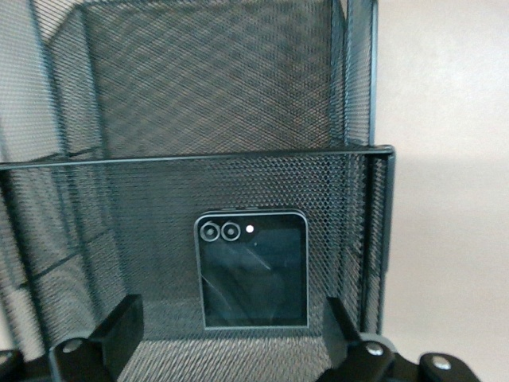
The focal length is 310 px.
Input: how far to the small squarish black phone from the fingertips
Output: 45 mm
